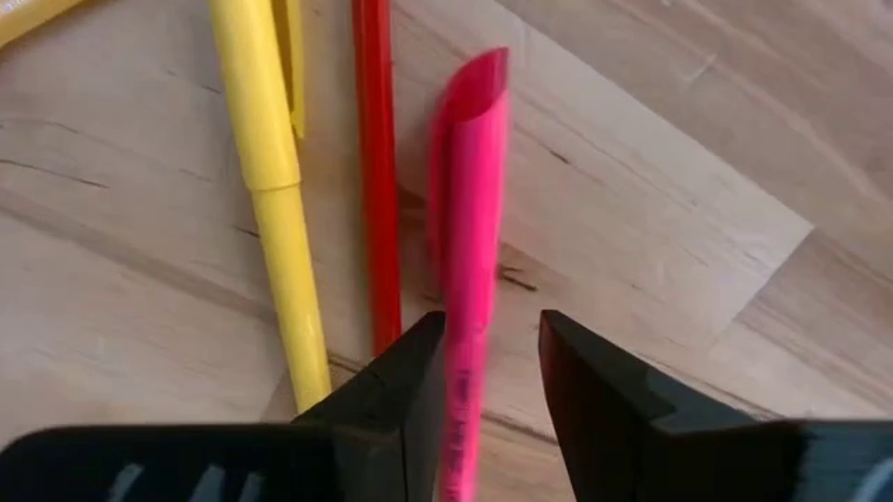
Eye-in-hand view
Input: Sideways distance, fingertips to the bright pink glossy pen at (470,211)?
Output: 0.7 cm to the left, more or less.
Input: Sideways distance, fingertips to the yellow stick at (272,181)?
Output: 4.8 cm to the left, more or less.
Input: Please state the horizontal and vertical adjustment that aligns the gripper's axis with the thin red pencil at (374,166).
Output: Go 2.8 cm to the left and 3.8 cm up.
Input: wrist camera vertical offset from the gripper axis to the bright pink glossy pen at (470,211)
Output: Moving 2.9 cm up aligns it.
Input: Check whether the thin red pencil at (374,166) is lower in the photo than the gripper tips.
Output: No.
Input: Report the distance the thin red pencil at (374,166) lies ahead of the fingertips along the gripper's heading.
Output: It's 0.6 cm.
